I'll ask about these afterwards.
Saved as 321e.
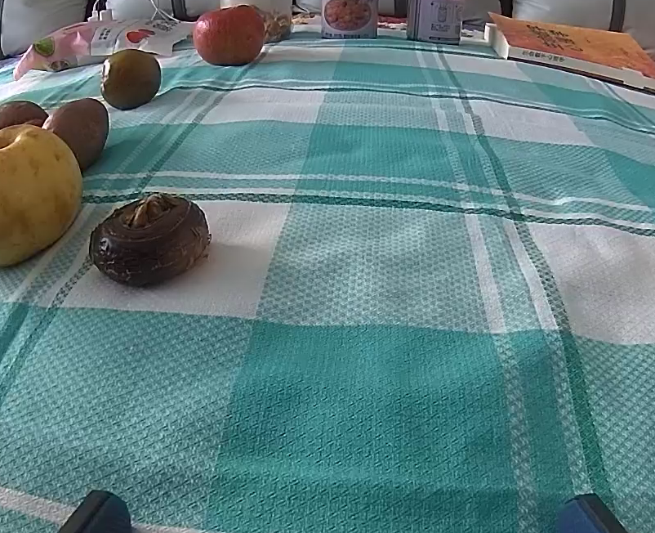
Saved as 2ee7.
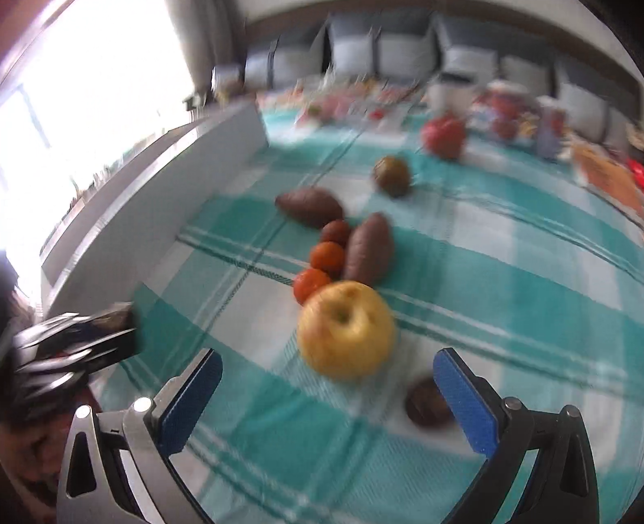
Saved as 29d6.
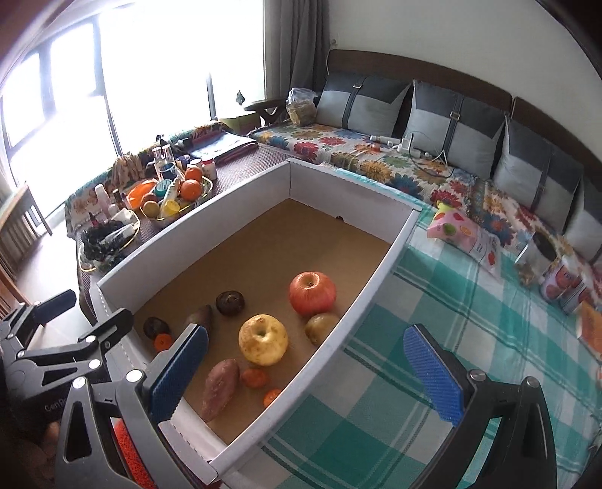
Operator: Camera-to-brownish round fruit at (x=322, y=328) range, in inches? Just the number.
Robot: 10.9
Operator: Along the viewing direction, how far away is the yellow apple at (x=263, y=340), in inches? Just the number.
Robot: 10.0
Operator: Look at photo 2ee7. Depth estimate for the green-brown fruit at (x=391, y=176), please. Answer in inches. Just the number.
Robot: 9.5
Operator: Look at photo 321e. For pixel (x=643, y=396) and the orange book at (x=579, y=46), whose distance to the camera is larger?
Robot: orange book at (x=579, y=46)
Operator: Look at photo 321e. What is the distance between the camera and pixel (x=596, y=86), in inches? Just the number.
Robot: 17.1
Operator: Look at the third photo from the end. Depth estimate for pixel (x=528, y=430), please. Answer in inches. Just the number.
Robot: 4.6
